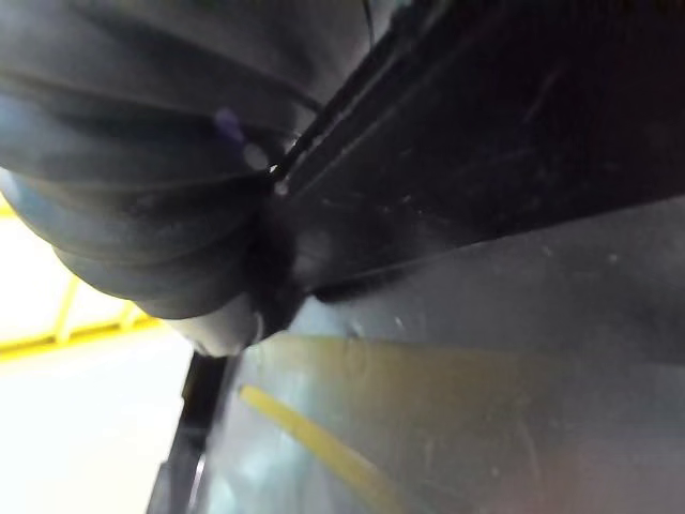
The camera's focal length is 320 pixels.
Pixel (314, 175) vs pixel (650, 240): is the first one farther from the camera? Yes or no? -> Yes
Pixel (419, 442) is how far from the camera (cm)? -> 6 centimetres
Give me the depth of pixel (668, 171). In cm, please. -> 3 centimetres
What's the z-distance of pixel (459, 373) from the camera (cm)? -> 5 centimetres
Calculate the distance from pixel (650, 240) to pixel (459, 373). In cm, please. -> 3 centimetres
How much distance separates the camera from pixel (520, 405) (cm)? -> 4 centimetres
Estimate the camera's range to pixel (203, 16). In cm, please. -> 4 centimetres
